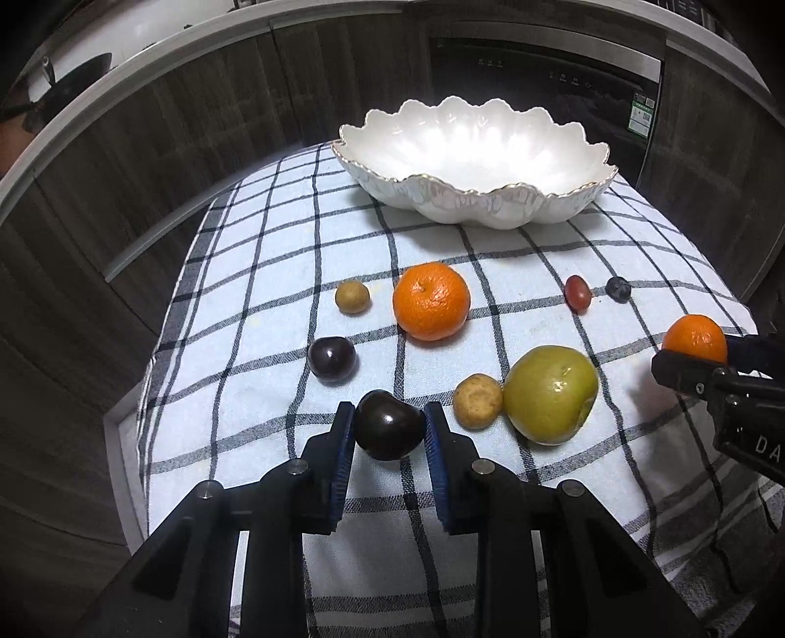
Input: Real-world size check: the dark plum or the loose mandarin, which is smaller?
Output: the dark plum
Input: Is the small tan fruit at x=352, y=297 too wide to be grasped by fingers that can open only to 40mm? Return a boolean.
Output: false
Input: Compared with the green apple, is the dark plum further right or left in the photo?
Output: left
Input: To bring the small tan fruit at x=352, y=297 to the green apple, is the motion to the right or to the left in the image?
Output: right
Input: Someone wants to drag the checked cloth at x=275, y=245 to the green apple. Do they drag it right or left in the picture?
Output: right
Input: Pick the green apple as your reference: is the loose mandarin to the left or to the right in the frame?
Output: left
Input: The dark plum stays put; to reach it, must the checked cloth at x=275, y=245 move farther from the camera or closer to it?
Output: closer
Input: When the green apple is moved to the small tan fruit at x=352, y=297, is the motion up or down in the image?
Output: up
